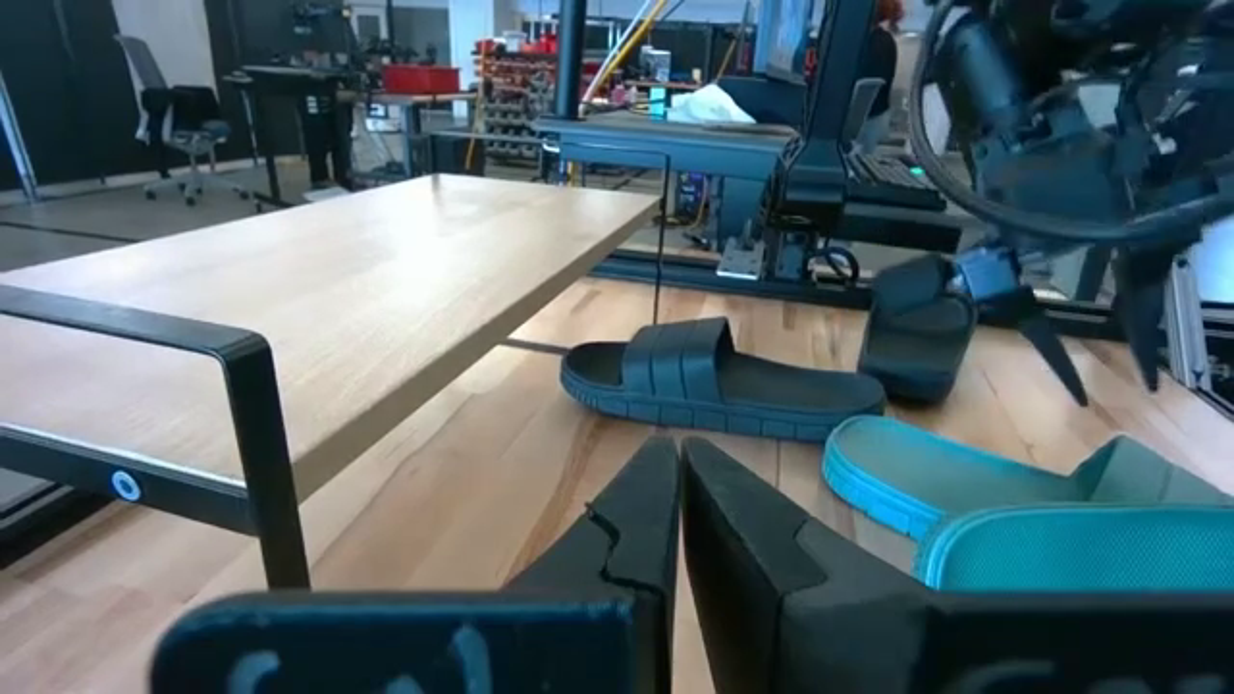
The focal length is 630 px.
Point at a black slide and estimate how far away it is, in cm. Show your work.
Position in the image: (700, 392)
Opposite edges: (564, 357), (884, 394)
Size in pixels = √((884 - 564)² + (394 - 357)²) = 322 px
Real size ≈ 22.3 cm
Depth = focal length · real size / size in pixels = 630 · 22.3 / 322 = 43.6 cm
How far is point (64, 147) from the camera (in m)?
3.462
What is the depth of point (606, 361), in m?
0.460
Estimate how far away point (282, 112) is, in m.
3.524
